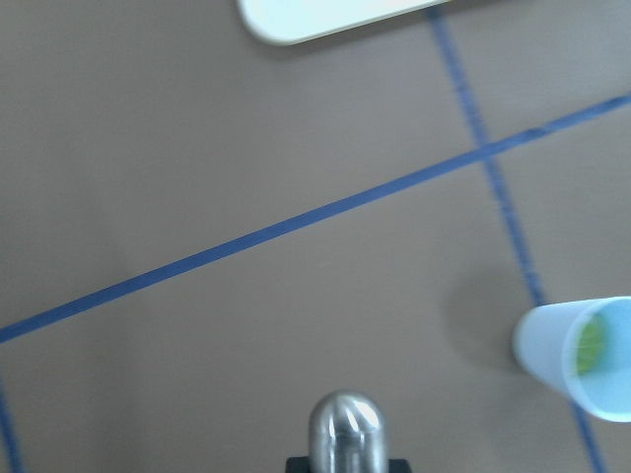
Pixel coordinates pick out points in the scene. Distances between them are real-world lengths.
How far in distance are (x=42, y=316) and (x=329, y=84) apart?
262 mm

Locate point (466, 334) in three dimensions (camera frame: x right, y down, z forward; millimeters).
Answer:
(110, 70, 335)

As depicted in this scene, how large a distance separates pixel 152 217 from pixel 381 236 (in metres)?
0.164

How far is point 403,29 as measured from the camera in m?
0.342

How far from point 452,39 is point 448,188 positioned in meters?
0.113

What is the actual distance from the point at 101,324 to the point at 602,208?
37.7cm

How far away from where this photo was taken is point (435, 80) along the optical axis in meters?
0.342

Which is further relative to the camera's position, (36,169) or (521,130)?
(521,130)

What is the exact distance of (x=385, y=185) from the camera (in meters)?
0.337

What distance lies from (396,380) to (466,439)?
6.6 centimetres

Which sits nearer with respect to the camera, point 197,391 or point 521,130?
point 197,391

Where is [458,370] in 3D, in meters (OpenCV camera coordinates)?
(0.104, 0.095, 0.334)

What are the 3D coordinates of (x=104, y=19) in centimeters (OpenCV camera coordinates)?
(-15.3, -15.9, 32.9)

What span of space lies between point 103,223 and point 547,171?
1.073 ft

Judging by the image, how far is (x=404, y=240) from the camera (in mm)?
336

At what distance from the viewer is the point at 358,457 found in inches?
5.31

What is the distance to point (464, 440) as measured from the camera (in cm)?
33.2

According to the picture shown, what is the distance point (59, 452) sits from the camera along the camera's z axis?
31.5cm

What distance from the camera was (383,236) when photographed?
33.5 centimetres

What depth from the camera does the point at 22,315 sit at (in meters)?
0.318
